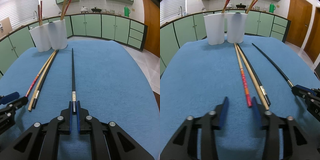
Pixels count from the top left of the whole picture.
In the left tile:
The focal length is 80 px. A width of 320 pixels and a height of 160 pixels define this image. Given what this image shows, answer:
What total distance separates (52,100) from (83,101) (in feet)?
0.19

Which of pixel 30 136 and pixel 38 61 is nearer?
pixel 30 136

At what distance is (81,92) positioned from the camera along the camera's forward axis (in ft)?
0.47

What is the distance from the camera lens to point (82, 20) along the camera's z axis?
5.378ft

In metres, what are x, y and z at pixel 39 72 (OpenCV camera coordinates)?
(-0.112, -0.022, 0.189)

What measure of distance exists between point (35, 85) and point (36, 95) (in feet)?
0.13

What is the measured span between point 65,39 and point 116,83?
0.807 ft

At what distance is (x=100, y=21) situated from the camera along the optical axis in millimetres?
1446

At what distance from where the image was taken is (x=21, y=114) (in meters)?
0.11

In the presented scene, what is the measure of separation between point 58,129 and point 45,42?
0.32 meters

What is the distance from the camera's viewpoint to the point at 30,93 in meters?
0.15

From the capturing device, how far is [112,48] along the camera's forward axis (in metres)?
0.27

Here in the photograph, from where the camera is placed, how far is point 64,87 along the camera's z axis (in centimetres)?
15.3

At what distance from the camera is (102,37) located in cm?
177.3

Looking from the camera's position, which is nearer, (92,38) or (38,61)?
(38,61)

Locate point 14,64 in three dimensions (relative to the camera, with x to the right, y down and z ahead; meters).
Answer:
(-0.336, -0.085, 0.274)

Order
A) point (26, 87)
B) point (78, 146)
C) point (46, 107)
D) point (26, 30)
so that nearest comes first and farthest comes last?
1. point (78, 146)
2. point (46, 107)
3. point (26, 87)
4. point (26, 30)
